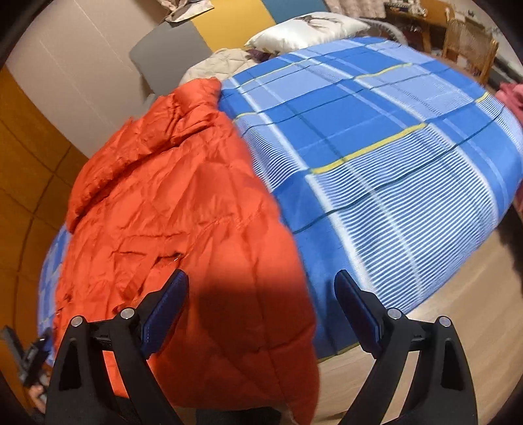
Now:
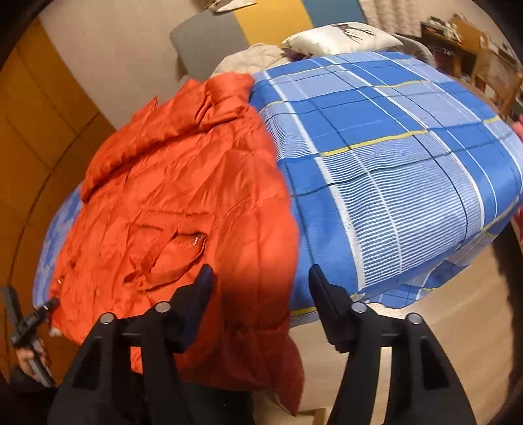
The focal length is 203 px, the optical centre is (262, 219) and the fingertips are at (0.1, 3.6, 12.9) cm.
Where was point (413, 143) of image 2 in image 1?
[413, 143]
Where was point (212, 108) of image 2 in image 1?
[181, 120]
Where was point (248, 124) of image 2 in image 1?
[219, 133]
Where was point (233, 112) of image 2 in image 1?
[202, 121]
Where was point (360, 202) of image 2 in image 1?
[368, 233]
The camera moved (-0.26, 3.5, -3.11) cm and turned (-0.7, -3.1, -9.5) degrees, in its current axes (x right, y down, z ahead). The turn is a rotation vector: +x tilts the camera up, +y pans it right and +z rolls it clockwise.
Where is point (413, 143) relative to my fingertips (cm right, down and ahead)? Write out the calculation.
Same point in image 1: (413, 143)
Lens distortion: noticeable, but triangulation still works here
Without the rotation = (413, 143) rotated by (0.7, 3.1, 9.5) degrees = (443, 165)
Shift in x = 443 - 413 = 30 px
Pixels from centre = 443 - 262 = 181 px
Depth = (focal length * move right - pixels from centre * move ahead) / shift = (203 * (-0.26) - 181 * (-3.11)) / 30 = (-52.78 - (-562.91)) / 30 = 510.13 / 30 = 17.0 cm
Right of the camera ~ 16.9 cm
Down from the camera ~ -8.5 cm
From the fingertips = (right, down, depth) - fingertips = (16.9, -8.5, 17.0) - (0.1, 3.6, 12.9) = (16.8, -12.1, 4.1) cm
Between the fingers? no
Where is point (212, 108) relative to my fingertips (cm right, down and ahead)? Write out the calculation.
Same point in image 1: (181, 120)
Lens distortion: too large to triangulate
Estimated depth ~ 26.4 cm
Right of the camera ~ -7.5 cm
Down from the camera ~ -16.5 cm
From the fingertips = (right, down, depth) - fingertips = (-7.5, -16.5, 26.4) - (0.1, 3.6, 12.9) = (-7.6, -20.1, 13.5) cm
Between the fingers? no
